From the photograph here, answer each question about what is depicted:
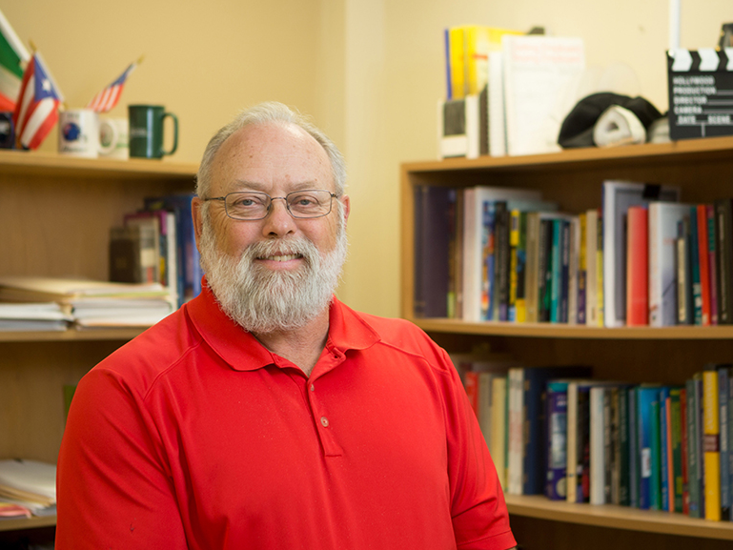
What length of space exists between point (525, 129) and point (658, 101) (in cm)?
38

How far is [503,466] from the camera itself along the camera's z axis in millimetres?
2273

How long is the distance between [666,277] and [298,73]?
4.73 ft

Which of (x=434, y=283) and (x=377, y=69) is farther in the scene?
(x=377, y=69)

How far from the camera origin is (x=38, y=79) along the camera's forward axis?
220 cm

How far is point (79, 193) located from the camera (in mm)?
2461

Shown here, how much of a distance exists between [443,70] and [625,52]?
0.63 metres

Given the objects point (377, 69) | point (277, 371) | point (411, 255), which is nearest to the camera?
point (277, 371)

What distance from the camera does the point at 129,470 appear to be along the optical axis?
1229 mm

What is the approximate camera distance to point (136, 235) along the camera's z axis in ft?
7.71

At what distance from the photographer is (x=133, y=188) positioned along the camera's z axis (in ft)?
8.31

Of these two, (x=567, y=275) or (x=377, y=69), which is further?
(x=377, y=69)

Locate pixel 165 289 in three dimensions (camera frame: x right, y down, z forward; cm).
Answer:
(-51, 4, 228)

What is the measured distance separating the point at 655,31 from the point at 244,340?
5.03ft

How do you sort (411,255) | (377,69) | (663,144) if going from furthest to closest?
1. (377,69)
2. (411,255)
3. (663,144)

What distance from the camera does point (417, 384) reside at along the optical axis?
1.50m

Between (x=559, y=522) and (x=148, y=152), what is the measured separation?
1.51 meters

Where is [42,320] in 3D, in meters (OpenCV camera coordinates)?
(-0.77, 0.11, 2.11)

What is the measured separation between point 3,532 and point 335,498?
4.73 ft

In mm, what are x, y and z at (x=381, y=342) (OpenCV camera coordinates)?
(26, 117, 1537)

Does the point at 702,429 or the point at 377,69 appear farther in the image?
the point at 377,69

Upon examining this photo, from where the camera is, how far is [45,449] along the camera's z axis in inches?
94.8

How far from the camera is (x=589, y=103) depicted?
6.87 feet
